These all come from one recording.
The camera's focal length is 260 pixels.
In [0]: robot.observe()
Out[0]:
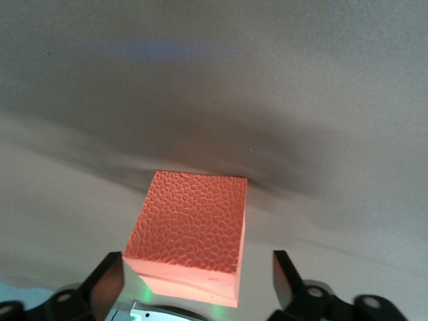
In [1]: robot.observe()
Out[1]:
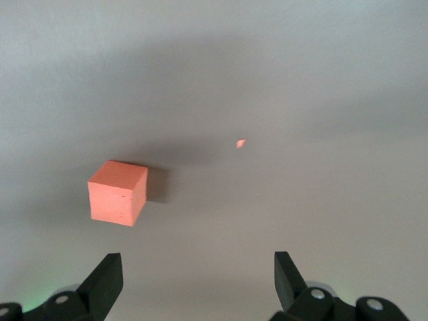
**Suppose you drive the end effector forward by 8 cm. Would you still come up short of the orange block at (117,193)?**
Yes

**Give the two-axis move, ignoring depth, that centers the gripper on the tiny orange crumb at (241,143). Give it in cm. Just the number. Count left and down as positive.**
-4.6, -6.3

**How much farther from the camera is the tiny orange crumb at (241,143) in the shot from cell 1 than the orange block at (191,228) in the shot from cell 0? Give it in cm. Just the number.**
20.4

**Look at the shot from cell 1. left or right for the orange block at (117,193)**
left

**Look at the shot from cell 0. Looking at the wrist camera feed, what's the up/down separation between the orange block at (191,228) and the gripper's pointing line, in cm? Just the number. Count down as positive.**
-2.7

